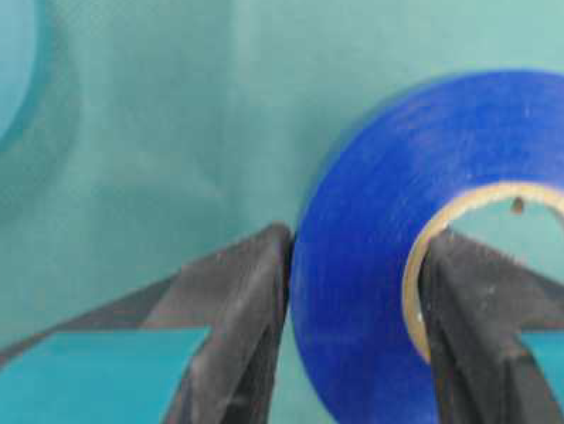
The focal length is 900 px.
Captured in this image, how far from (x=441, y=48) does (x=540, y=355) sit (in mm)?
133

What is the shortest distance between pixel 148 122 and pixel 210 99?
0.049 ft

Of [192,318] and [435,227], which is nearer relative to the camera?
[192,318]

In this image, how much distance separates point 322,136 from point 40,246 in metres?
0.07

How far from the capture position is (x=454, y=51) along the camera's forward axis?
0.21m

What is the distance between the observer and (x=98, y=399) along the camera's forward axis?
84 millimetres

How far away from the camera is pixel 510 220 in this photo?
0.21 meters

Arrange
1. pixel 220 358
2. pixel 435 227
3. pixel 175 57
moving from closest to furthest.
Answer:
pixel 220 358, pixel 435 227, pixel 175 57

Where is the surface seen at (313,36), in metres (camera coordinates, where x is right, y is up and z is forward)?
(0.007, 0.040, 0.205)

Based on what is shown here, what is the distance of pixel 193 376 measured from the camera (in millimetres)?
93

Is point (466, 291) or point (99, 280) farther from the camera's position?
point (99, 280)

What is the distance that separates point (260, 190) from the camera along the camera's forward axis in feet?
0.68

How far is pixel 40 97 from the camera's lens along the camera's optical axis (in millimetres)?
200

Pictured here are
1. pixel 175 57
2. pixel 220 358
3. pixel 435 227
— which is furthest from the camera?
pixel 175 57

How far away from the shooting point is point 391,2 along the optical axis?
20.6 centimetres

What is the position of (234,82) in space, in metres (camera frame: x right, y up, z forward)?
(-0.011, 0.029, 0.205)

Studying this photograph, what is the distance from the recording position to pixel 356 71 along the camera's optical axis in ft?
0.68

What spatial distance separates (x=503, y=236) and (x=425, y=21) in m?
0.05

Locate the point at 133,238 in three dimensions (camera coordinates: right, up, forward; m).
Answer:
(-0.033, -0.006, 0.206)

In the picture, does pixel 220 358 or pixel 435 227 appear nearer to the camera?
pixel 220 358

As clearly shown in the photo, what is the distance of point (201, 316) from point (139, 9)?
11.0 centimetres

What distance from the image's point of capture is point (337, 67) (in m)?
0.21
